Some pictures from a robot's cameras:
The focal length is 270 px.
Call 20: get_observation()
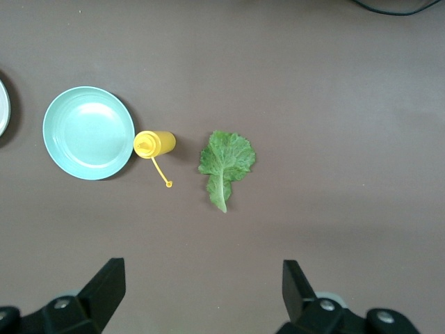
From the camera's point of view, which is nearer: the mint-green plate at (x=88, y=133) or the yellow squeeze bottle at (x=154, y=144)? The yellow squeeze bottle
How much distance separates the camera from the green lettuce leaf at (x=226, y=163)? Approx. 0.581 m
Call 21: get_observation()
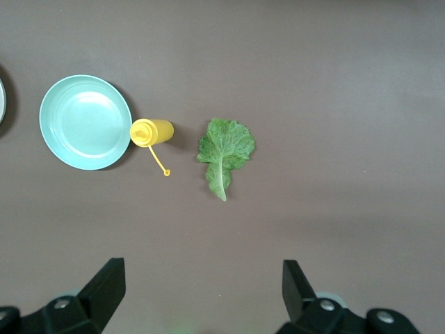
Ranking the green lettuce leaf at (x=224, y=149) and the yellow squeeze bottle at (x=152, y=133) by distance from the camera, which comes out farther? The green lettuce leaf
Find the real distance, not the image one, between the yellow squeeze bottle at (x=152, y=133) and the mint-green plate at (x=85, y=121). Approx. 0.234 m
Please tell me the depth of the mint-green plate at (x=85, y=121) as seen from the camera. Approx. 0.582 m
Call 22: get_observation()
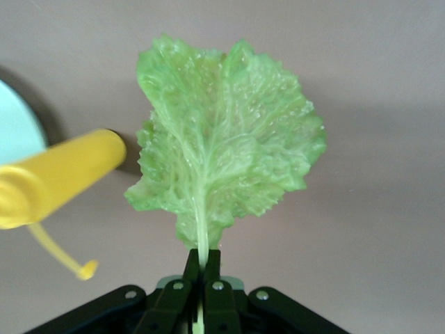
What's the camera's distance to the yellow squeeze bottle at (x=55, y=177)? Approx. 0.205 m
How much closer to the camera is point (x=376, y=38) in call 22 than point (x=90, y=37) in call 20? 0.309 m
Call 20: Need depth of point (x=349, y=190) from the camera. Approx. 0.605 m
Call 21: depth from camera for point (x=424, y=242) Approx. 0.621 m
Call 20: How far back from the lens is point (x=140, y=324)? Approx. 0.667 m
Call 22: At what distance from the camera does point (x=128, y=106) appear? Approx. 0.300 m
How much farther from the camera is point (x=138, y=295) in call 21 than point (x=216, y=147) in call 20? 0.092 m
